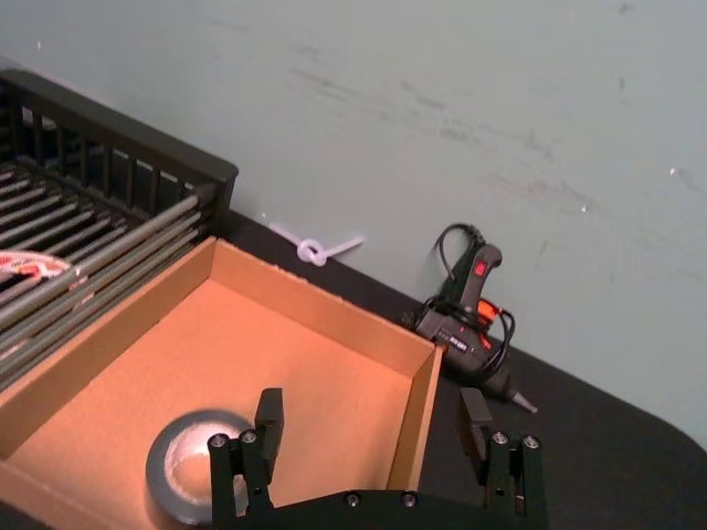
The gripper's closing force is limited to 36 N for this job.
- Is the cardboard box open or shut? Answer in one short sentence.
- The cardboard box is open at the top.
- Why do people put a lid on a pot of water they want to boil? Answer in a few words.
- To trap heat and boil faster
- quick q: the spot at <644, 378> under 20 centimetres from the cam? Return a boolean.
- false
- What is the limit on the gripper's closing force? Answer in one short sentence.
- The closing force is limited to 36 N.
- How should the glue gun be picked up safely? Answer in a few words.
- By the handle, avoiding the nozzle
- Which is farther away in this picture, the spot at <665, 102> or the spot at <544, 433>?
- Of the pair the spot at <665, 102> and the spot at <544, 433>, the one farther out is the spot at <544, 433>.
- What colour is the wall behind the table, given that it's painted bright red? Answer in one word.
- Grey
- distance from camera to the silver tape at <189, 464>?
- Looking through the camera, the silver tape at <189, 464> is about 24.0 centimetres away.
